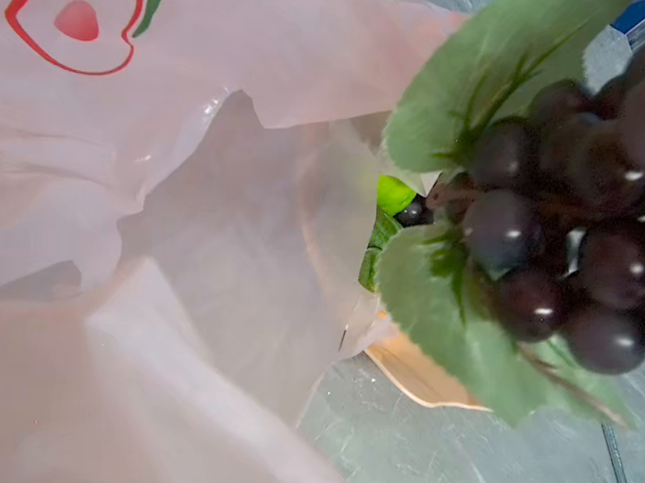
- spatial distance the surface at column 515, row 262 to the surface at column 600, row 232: 2 centimetres
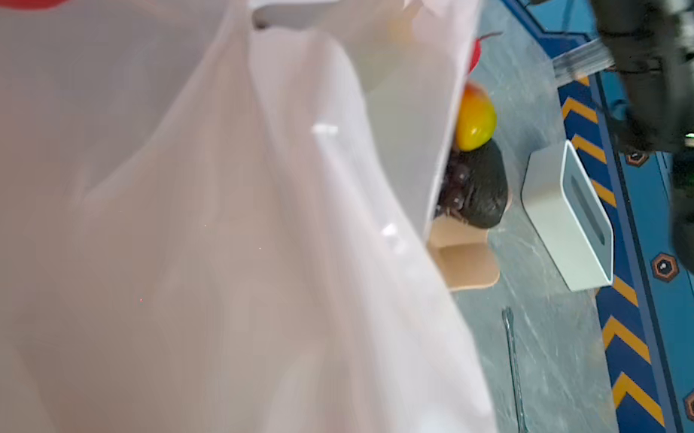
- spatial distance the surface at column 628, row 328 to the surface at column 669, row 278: 10 centimetres
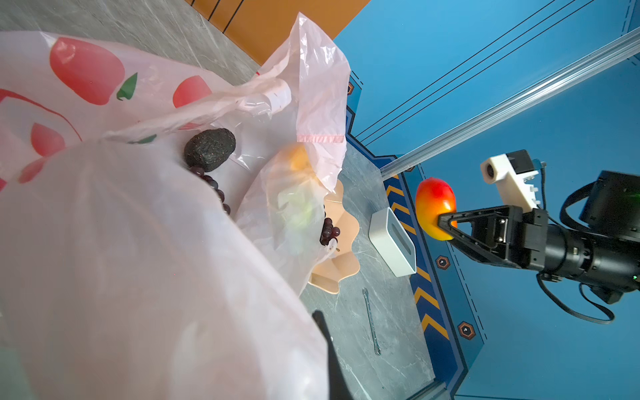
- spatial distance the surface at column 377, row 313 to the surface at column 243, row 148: 48 centimetres
